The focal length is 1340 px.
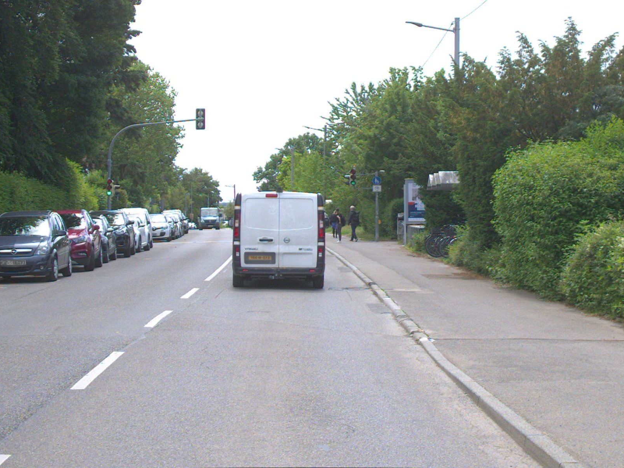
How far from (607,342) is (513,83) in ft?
52.1

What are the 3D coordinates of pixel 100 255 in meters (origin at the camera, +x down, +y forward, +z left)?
(0.57, 35.21, 5.58)

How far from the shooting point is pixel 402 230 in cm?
6888

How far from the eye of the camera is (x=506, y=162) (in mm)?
31338

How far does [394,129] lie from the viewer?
68512mm

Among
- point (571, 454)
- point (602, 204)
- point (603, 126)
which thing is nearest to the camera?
point (571, 454)

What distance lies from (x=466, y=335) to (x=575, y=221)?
700 centimetres

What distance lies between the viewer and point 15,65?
48859 mm

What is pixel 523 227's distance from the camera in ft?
86.5

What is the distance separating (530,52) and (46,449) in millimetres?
24982

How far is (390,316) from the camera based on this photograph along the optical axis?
20258mm

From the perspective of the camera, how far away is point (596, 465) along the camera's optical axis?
304 inches

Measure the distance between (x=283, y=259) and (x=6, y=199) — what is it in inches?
725

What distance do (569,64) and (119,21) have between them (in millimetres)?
27723

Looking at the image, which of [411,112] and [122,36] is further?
[411,112]

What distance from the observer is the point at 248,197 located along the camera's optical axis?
2556 centimetres

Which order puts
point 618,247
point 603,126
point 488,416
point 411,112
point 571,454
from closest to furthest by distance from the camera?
1. point 571,454
2. point 488,416
3. point 618,247
4. point 603,126
5. point 411,112

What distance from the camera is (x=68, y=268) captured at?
30031 millimetres

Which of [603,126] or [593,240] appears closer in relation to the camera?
[593,240]

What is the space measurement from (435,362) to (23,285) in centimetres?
1599

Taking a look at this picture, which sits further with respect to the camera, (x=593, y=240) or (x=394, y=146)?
(x=394, y=146)

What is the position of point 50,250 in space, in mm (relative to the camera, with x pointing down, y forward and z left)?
(354, 29524, 5791)

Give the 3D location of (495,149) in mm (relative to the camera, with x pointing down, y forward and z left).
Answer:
(-2043, 32776, -4483)
